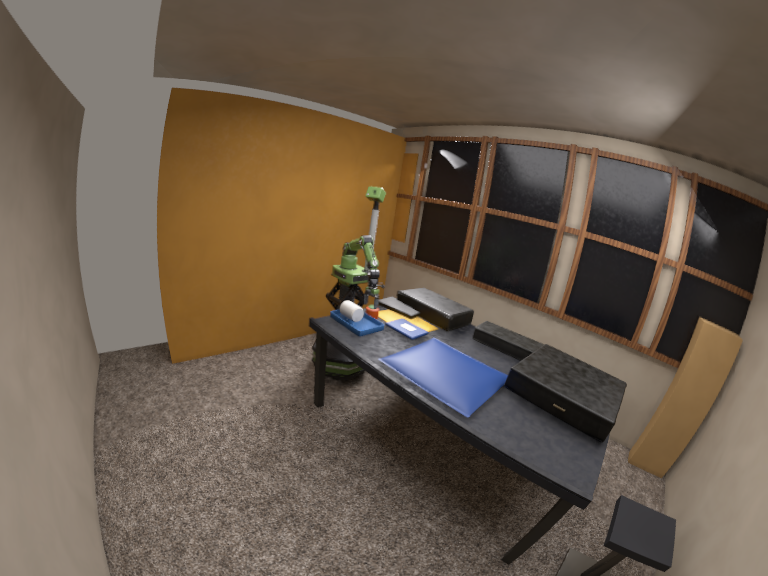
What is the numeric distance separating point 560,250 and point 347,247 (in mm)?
1837

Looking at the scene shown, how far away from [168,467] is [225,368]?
1192mm

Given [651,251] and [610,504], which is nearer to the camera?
[610,504]

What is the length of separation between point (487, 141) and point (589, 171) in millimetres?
1050

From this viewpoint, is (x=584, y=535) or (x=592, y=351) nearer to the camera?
(x=584, y=535)

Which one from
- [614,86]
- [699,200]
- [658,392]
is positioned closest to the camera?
[614,86]

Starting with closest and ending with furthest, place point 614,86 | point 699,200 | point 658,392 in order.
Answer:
point 614,86 < point 699,200 < point 658,392

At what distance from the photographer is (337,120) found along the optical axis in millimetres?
2614

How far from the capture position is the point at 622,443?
182.1cm

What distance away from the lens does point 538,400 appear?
4.181ft

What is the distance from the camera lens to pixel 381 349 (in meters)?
1.73

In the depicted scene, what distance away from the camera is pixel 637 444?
1.61 m

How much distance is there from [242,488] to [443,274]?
9.011 feet

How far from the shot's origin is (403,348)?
1.78 metres

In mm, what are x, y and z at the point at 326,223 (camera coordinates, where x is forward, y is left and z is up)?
(2965, 597, 669)

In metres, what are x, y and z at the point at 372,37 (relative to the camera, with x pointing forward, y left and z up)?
(1.259, 0.066, 1.438)

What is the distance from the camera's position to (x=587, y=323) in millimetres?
2085

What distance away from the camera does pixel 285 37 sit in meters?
1.25

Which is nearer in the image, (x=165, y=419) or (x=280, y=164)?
(x=165, y=419)

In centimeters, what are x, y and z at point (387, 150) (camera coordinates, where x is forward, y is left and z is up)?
(317.8, -4.1, 160.3)

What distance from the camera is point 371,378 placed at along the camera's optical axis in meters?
2.66

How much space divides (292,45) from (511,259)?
250.6 centimetres

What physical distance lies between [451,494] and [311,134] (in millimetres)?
3139
